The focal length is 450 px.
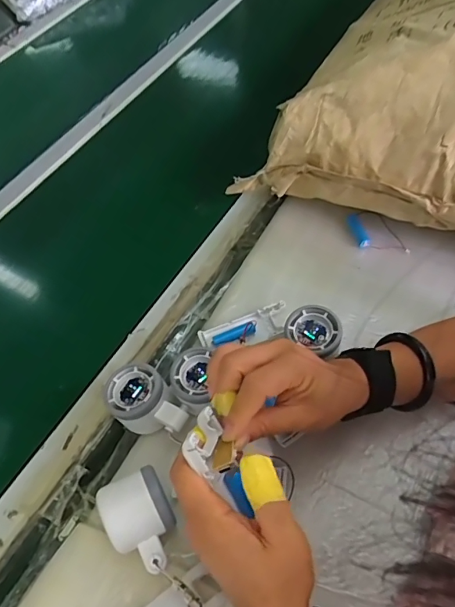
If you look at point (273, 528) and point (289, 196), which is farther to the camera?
point (289, 196)

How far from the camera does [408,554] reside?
0.374 metres

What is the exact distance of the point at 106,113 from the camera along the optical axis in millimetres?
813

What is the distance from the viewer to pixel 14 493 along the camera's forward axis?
445 mm

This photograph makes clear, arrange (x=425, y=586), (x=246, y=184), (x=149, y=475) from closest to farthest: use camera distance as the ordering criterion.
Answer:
1. (x=425, y=586)
2. (x=149, y=475)
3. (x=246, y=184)

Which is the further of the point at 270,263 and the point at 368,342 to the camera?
the point at 270,263

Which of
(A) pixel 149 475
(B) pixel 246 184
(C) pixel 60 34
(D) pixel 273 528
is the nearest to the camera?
(D) pixel 273 528

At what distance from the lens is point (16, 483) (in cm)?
45.0

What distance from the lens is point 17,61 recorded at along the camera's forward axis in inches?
38.57

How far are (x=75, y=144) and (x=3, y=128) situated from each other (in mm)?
318

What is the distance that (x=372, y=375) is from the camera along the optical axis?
1.216 feet

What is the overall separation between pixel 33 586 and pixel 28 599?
10mm

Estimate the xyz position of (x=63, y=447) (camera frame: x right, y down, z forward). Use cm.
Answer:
(-17.0, 15.0, 46.9)

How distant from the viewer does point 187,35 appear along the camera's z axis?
0.970 metres

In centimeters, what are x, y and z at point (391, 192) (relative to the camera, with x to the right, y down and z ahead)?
(17.3, -11.7, 48.0)

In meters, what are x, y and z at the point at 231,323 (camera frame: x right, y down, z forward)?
(0.005, 0.023, 0.518)

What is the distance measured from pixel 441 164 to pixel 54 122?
3.059 feet

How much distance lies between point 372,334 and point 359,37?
1.157ft

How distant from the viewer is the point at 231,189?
54.3 centimetres

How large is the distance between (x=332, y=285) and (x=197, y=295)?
0.164 metres

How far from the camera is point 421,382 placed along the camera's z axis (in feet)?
1.273

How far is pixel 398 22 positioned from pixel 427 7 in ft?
0.115

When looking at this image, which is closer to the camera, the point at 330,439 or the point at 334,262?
the point at 330,439
